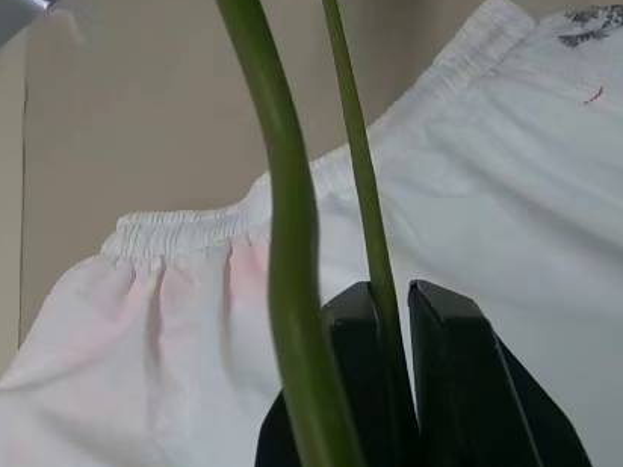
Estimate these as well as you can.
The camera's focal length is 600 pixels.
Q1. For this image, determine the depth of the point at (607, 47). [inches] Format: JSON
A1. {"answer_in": 8.5}

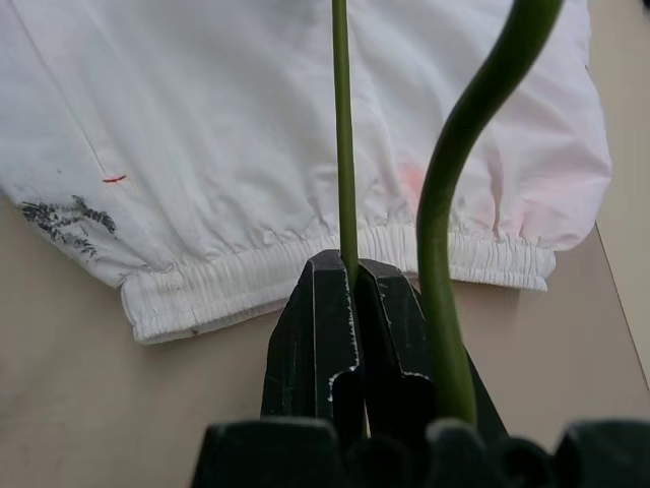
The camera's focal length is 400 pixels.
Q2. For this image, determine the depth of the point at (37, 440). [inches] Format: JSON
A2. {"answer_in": 5.9}

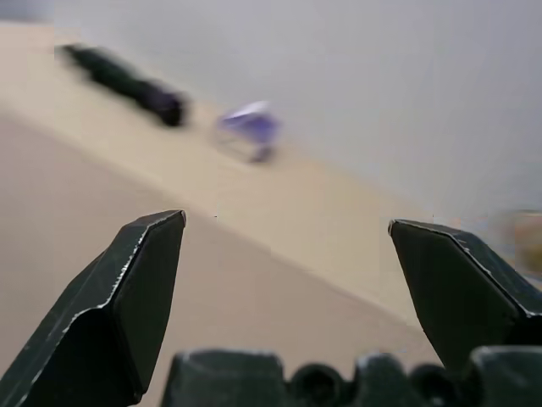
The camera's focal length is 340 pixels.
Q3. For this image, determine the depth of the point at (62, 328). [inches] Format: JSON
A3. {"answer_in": 2.1}

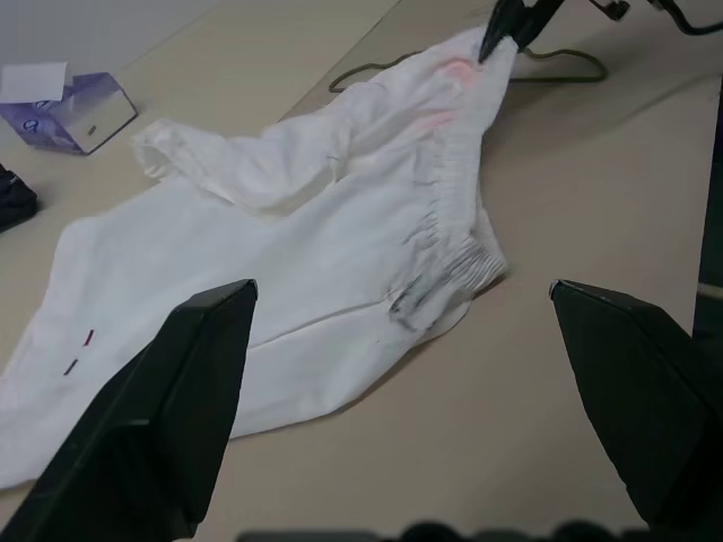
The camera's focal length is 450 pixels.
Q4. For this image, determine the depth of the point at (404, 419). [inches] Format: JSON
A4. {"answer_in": 8.9}

